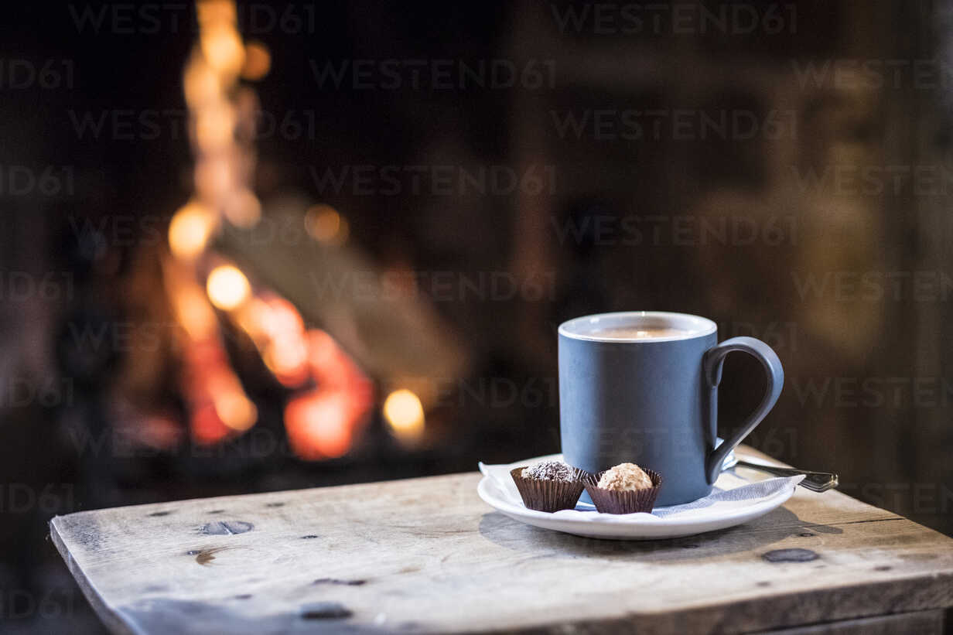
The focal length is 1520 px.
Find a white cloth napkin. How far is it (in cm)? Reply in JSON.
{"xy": [699, 508], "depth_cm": 79.4}
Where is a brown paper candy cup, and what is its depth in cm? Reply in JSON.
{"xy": [623, 496], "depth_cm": 76.8}
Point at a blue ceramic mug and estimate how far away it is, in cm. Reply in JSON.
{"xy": [651, 397], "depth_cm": 79.0}
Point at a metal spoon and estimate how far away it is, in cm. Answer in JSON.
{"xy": [809, 476], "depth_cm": 82.9}
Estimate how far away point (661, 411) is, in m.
0.793
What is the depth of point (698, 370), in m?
0.800
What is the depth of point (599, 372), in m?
0.797
